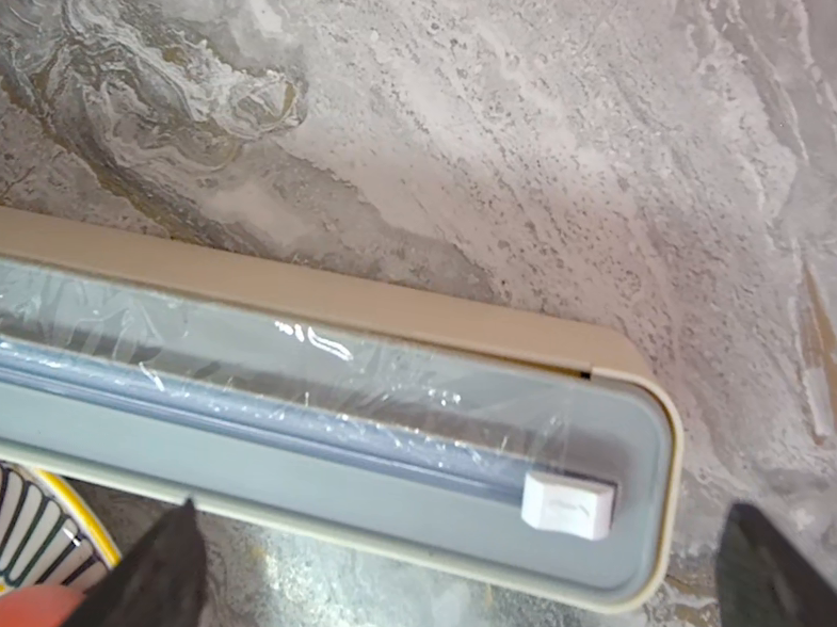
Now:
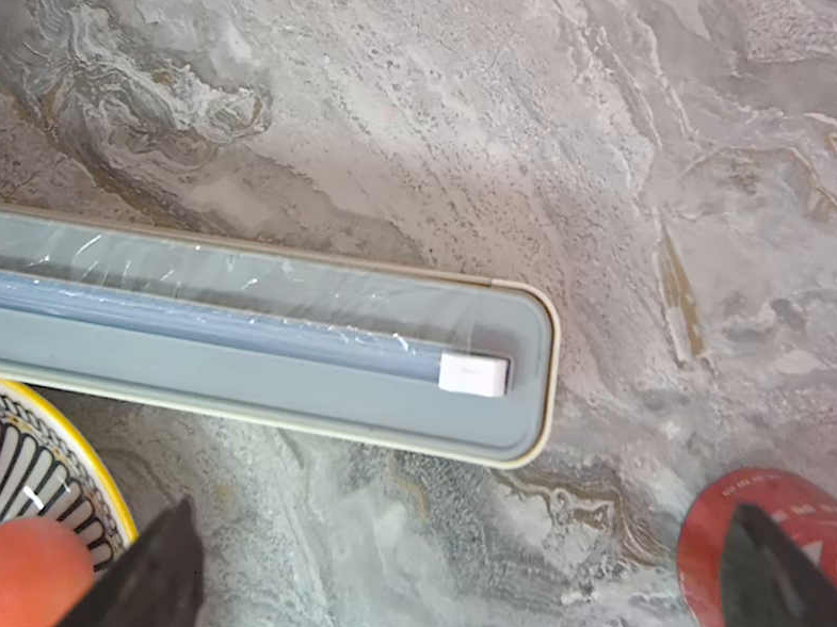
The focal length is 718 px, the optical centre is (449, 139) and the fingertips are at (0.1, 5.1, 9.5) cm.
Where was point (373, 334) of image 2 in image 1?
[434, 438]
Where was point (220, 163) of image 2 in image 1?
[245, 164]
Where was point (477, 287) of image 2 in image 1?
[571, 377]
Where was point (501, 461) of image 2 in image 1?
[602, 602]
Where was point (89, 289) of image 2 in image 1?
[78, 359]
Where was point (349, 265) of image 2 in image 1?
[404, 334]
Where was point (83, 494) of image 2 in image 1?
[93, 554]
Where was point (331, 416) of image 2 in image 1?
[384, 532]
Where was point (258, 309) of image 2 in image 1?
[288, 396]
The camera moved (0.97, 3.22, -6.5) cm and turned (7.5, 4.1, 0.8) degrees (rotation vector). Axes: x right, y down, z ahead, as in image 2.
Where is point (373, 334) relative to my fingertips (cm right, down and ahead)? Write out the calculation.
In image 1: (434, 438)
Lens distortion: small
Corrected for the turn = (434, 438) rotated by (-7.5, -4.1, -0.8) degrees = (385, 557)
Disparity in y = 557 - 334 = 223 px
Pixels from centre = 557 - 139 = 418 px
Depth = (focal length × move down - pixels from centre × move ahead) / disparity = (718 × 3.22 - 418 × (-6.5)) / 223 = (2311.96 - (-2717)) / 223 = 5028.96 / 223 = 22.6 cm
Right of the camera ≈ -2.4 cm
Down from the camera ≈ 5.7 cm
Offset = (right, down, depth) - fingertips = (-2.4, 5.7, 22.6) - (0.1, 5.1, 9.5) = (-2.5, 0.6, 13.1) cm
Between the fingers? no
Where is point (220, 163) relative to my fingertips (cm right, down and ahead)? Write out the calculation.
In image 1: (245, 164)
Lens distortion: small
Corrected for the turn = (245, 164) rotated by (-7.5, -4.1, -0.8) degrees = (186, 264)
Disparity in y = 264 - 163 = 101 px
Pixels from centre = 264 - 139 = 125 px
Depth = (focal length × move down - pixels from centre × move ahead) / disparity = (718 × 3.22 - 125 × (-6.5)) / 101 = (2311.96 - (-812.5)) / 101 = 3124.46 / 101 = 30.9 cm
Right of the camera = (x - centre x) × depth / focal length = (220 - 449) × 30.9 / 718 = -9.9 cm
Down from the camera = (y - centre y) × depth / focal length = (163 - 139) × 30.9 / 718 = 1.0 cm
Offset = (right, down, depth) - fingertips = (-9.9, 1.0, 30.9) - (0.1, 5.1, 9.5) = (-10.0, -4.1, 21.4) cm
Between the fingers? no
